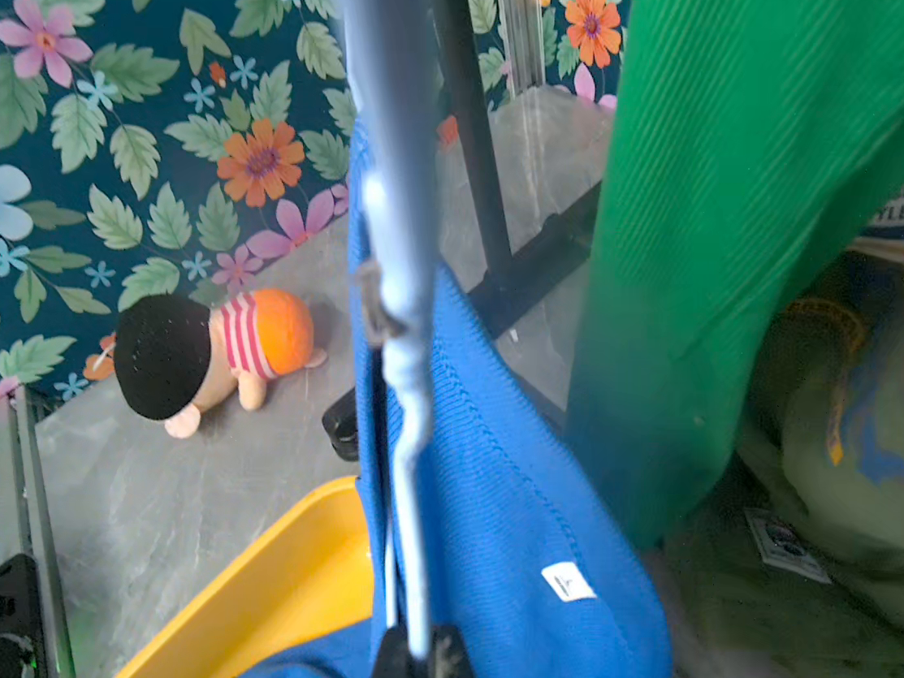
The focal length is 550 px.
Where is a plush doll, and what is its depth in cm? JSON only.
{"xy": [188, 352], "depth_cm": 48.0}
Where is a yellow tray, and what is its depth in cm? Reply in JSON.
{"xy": [291, 589], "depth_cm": 37.4}
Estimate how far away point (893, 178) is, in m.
0.112
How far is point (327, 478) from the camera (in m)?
0.446
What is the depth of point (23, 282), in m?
0.580
